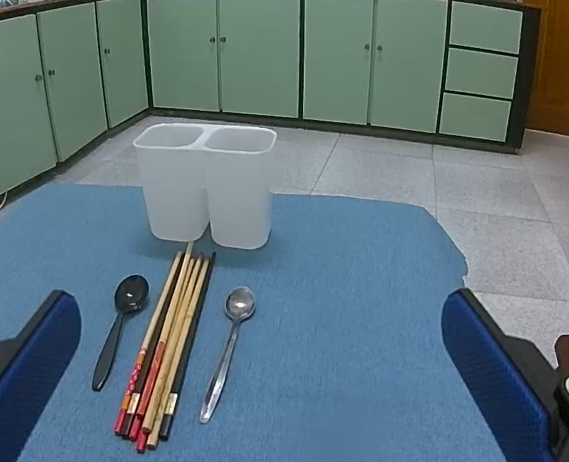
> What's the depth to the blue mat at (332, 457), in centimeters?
28.2 cm
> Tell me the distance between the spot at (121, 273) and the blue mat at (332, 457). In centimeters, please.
29.2 cm
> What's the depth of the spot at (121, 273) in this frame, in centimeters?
45.0 cm
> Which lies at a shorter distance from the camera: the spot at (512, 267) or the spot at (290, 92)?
The spot at (512, 267)
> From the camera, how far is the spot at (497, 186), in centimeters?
176.8 cm
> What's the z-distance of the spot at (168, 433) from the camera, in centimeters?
29.1 cm
